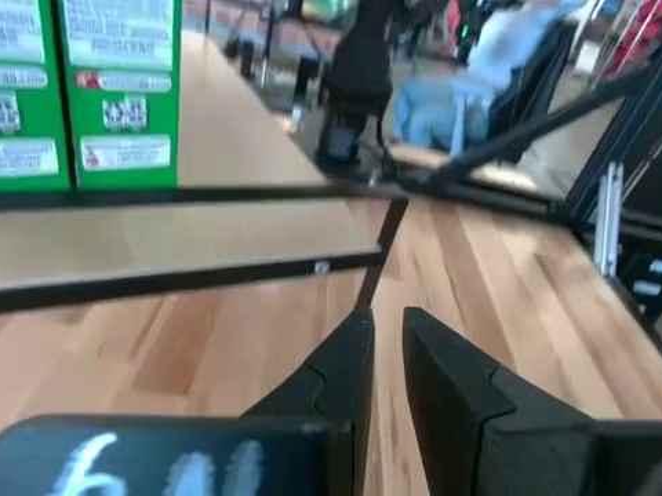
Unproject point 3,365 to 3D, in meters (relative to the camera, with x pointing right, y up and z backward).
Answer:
(-0.208, -0.075, -0.290)

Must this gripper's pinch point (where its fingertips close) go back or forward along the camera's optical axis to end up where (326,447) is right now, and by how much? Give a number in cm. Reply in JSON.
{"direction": "back", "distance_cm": 7.4}

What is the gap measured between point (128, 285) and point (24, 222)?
5.3 centimetres

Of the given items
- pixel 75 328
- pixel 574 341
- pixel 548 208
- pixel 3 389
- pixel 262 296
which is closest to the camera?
pixel 3 389

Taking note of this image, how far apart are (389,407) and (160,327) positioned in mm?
181

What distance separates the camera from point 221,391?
307mm

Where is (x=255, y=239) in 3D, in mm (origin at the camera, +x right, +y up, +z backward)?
(-34, 4, -208)

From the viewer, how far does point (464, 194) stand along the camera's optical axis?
62.3 cm

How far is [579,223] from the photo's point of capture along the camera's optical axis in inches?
25.00

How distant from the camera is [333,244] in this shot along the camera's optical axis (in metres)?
0.218

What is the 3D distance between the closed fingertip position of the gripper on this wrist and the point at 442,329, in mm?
20

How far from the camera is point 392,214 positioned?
0.706ft

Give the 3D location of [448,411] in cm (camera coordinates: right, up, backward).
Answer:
(1.9, -2.6, -7.0)

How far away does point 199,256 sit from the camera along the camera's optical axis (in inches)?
7.38

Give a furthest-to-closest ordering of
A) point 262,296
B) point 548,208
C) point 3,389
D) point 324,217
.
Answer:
1. point 548,208
2. point 262,296
3. point 3,389
4. point 324,217

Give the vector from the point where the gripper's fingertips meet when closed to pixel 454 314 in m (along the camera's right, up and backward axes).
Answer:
(0.105, -0.045, -0.319)

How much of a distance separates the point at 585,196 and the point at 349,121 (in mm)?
351

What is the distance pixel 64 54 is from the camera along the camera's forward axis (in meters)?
0.161

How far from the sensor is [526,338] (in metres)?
0.421

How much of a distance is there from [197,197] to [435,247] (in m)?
0.399

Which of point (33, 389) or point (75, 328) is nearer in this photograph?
point (33, 389)

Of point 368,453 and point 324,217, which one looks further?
point 368,453

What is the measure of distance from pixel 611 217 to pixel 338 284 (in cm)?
40.5

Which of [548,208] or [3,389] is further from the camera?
[548,208]

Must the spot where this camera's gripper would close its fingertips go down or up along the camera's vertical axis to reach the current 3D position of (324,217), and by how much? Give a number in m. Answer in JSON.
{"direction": "up", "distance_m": 0.036}

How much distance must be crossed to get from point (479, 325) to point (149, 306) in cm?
29.4

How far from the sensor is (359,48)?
1.717 ft
